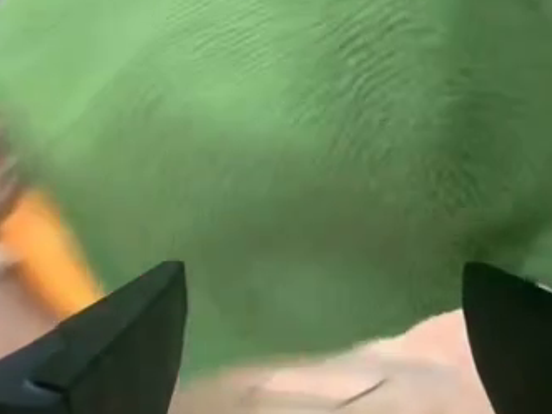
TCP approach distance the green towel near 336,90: 0.2in.
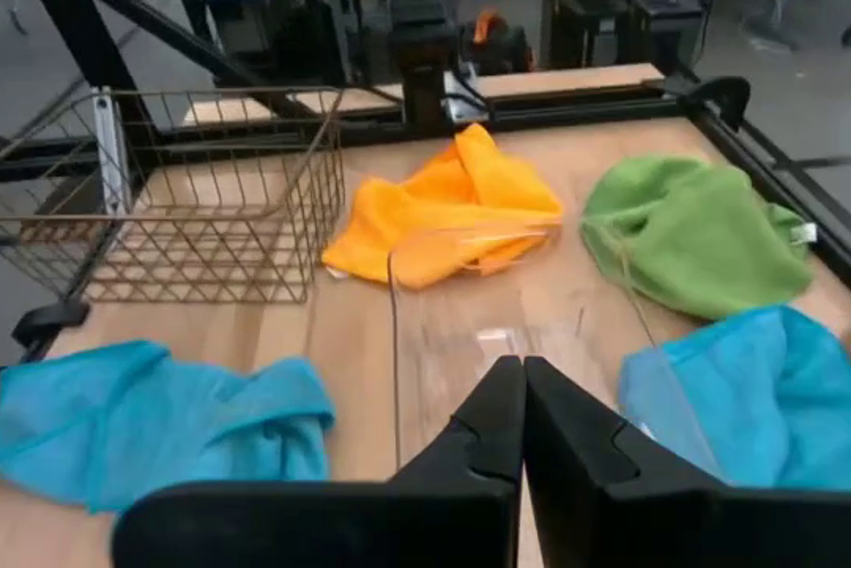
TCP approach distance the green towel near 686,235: 13.3in.
